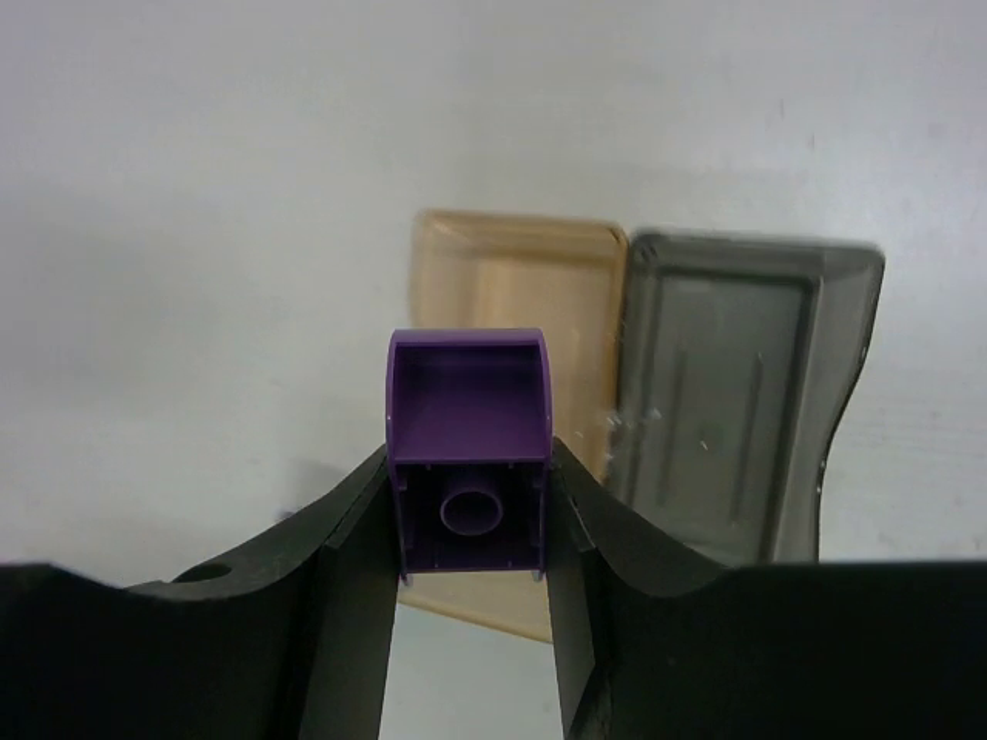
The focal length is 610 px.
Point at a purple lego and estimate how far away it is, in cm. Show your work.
Pixel: (466, 415)
Endpoints: (468, 330), (468, 571)
Apparent size = 571 - 330 = 241 px
Real size ≈ 5.4 cm
Depth = focal length * real size / apparent size = 610 * 5.4 / 241 = 13.7 cm
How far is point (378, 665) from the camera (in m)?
0.107
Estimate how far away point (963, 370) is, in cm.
24.2
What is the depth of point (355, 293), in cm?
32.0
